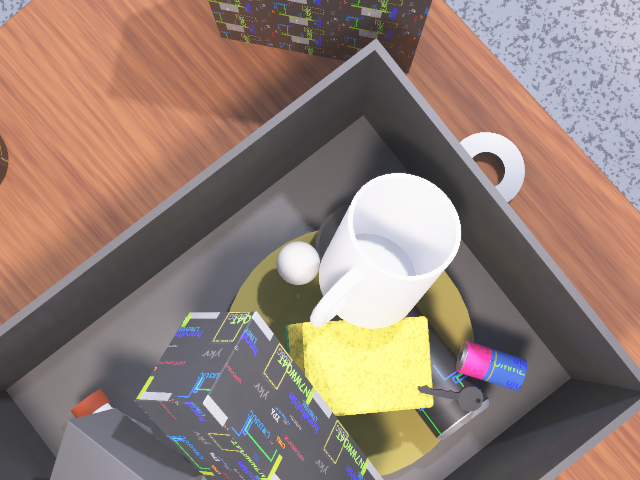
Compared with the key @ <461, 396>, is the surface at <156, 419> closer to the camera? Yes or no?
yes
The sponge @ <364, 364> — depth? (Unit: cm) Digits only.
79.0
How far is the mug @ <394, 241> from where the picture was taken? (Unit: cm) Digits only.
81.5
camera to the battery @ <491, 365> distance pls
(Unit: cm) Digits only.
82.7
Any idea how far the mug @ <394, 241> is from the sponge @ <364, 364>? (Unit: cm) Digits only.
9.8
Is the surface at <558, 285> farther from the camera than the surface at <301, 170>, or is it the other way around?
surface at <301, 170>
How much distance separates the camera from the surface at <548, 473>? (Unit: cm) Digits only.
68.8
